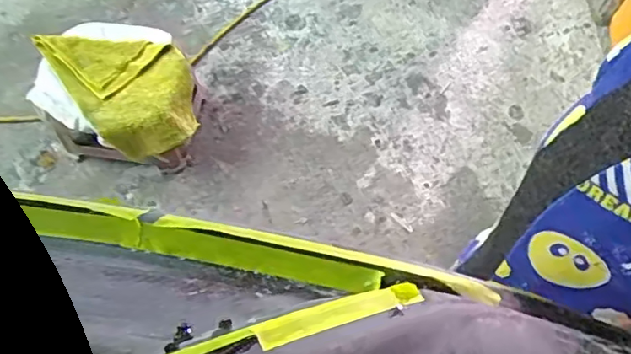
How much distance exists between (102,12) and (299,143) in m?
0.66

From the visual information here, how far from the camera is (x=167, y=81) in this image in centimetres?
115.9

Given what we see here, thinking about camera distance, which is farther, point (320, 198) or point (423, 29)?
point (423, 29)

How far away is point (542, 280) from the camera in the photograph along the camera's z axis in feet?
1.83

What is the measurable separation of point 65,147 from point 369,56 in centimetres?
72.5

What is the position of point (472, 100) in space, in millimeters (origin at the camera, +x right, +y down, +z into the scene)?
(368, -178, 1376)

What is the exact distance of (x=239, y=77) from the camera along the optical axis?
1392 millimetres

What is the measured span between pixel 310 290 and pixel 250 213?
0.88 metres

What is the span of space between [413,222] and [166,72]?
590 millimetres

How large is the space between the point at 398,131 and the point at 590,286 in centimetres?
83.6

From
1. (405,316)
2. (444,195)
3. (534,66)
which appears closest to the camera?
(405,316)

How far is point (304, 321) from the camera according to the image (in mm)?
310

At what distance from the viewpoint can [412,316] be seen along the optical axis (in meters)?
0.33

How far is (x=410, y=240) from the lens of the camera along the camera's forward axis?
1.22 m

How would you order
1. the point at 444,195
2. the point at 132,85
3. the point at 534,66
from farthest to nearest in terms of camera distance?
the point at 534,66 > the point at 444,195 > the point at 132,85

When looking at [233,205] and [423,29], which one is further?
[423,29]

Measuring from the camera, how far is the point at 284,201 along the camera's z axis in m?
1.25

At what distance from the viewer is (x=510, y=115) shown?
1.35m

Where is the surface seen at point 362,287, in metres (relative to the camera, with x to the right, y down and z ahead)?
(0.029, 0.070, 0.371)

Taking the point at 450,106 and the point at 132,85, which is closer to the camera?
the point at 132,85

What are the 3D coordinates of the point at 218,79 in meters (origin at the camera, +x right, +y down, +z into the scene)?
(-0.227, -0.229, 1.383)

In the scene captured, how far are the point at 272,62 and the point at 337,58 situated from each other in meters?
0.15

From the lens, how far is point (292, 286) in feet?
1.21
